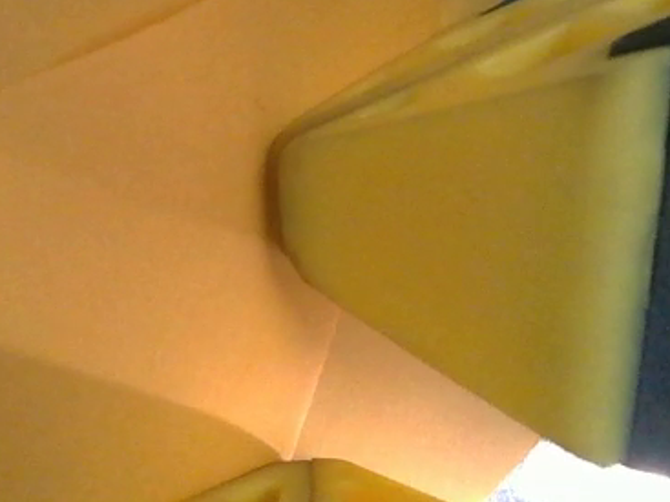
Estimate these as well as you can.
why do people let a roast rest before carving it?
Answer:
resting helps the meat hold on to its juices when it's cut.
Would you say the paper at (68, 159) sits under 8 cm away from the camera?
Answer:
Yes.
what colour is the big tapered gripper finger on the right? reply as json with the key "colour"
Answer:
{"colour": "yellow"}
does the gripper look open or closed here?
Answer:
open, the fingers are apart
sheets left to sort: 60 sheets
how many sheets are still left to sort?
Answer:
there are 60 sheets left to sort.
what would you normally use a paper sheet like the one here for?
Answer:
it's normally used for writing, drawing or crafts.
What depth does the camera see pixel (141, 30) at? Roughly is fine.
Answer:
Roughly 6 cm.
